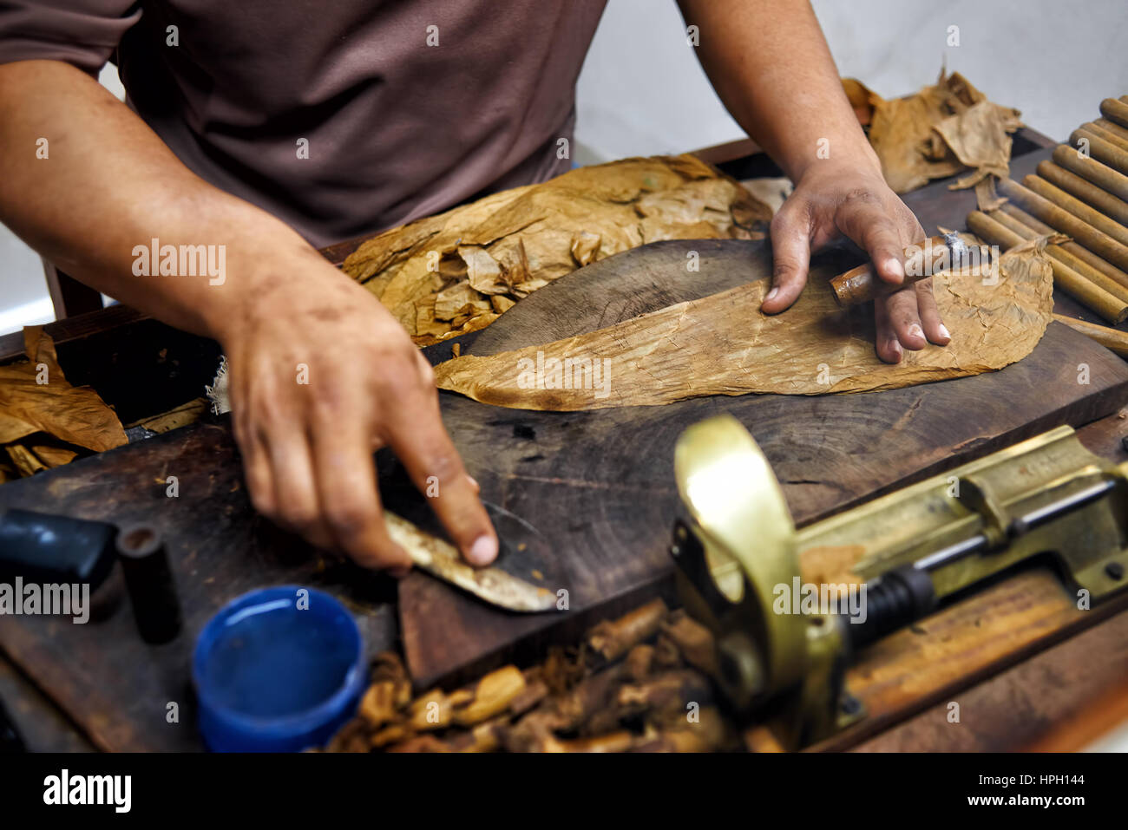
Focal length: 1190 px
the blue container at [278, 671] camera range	51.3 centimeters
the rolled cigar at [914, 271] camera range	67.2 centimeters
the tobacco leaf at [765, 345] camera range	69.2 centimeters
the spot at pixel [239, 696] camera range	50.3 centimeters
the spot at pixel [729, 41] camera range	84.8 centimeters
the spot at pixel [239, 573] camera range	58.3 centimeters
